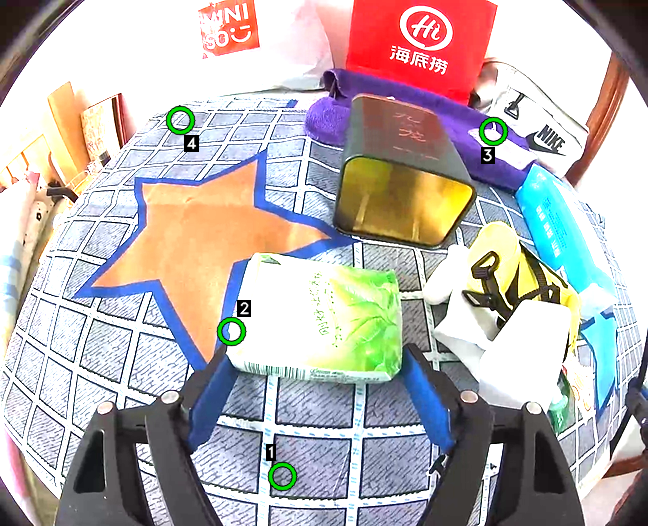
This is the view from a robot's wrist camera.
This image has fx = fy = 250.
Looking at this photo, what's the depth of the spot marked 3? About 29.8 centimeters.
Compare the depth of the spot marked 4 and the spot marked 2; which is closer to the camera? The spot marked 2.
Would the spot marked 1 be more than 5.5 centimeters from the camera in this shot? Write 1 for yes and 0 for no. 1
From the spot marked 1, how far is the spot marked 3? About 52.4 centimeters.
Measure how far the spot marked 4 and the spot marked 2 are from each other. About 29.7 centimeters.
